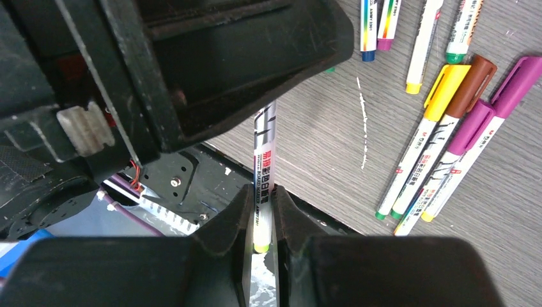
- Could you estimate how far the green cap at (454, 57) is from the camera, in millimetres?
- The camera is 180mm from the green cap at (454, 57).
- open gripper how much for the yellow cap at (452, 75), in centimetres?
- About 1.5cm.
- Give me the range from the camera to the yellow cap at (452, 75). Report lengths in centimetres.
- I'd estimate 18.5cm.
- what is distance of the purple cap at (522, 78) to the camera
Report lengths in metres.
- Approximately 0.175m.
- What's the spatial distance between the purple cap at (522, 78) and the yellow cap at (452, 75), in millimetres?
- It's about 39mm.
